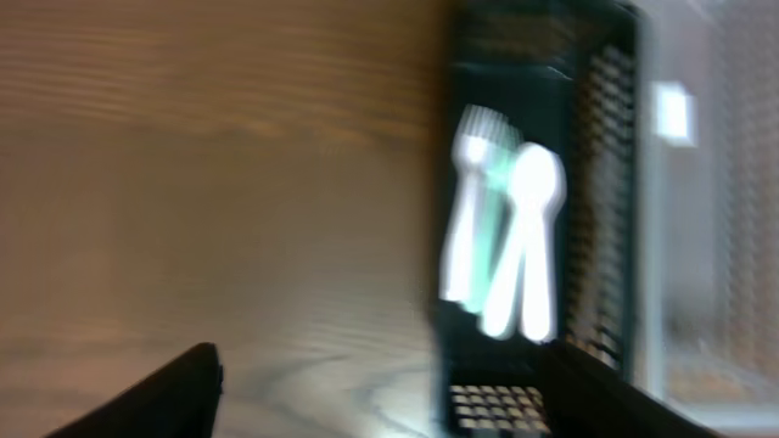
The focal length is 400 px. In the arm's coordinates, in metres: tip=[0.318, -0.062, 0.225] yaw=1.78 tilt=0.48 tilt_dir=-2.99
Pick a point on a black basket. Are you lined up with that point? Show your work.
Black basket: at (544, 61)
Going straight down, the gripper lands at: (381, 267)
Offset right in the image ~ 0.134 m
Offset up in the image ~ 0.174 m
Image right, in the arm's axes = (cos(yaw), sin(yaw)) = (cos(1.78), sin(1.78)) = (-0.208, 0.978)
Image up, in the arm's axes = (-sin(yaw), cos(yaw)) = (-0.978, -0.208)
Move = offset right * image right + offset up * image up = 0.134 * (-0.208, 0.978) + 0.174 * (-0.978, -0.208) = (-0.198, 0.095) m
New position = tip + move = (0.318, -0.062) + (-0.198, 0.095) = (0.120, 0.033) m
Distance to move = sqrt((-0.198)**2 + 0.095**2) = 0.220 m
Lined up (within 0.02 m)? 0.220 >= 0.02, so no
